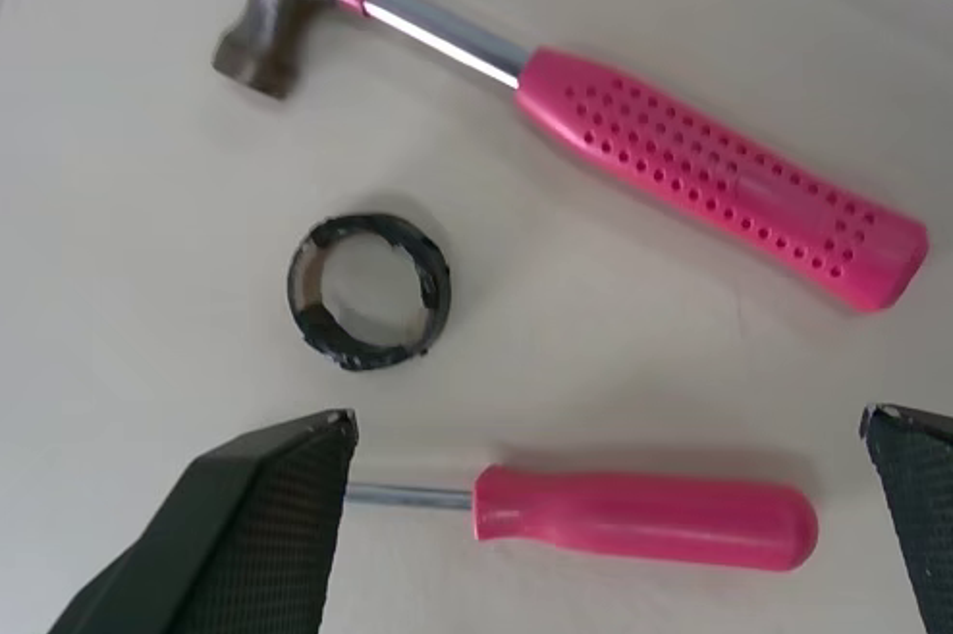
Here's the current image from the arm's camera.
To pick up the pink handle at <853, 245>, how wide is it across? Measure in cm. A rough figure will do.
approx. 2 cm
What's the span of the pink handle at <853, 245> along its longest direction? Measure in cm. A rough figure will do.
approx. 10 cm
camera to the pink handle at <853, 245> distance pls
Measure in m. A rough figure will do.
approx. 0.17 m
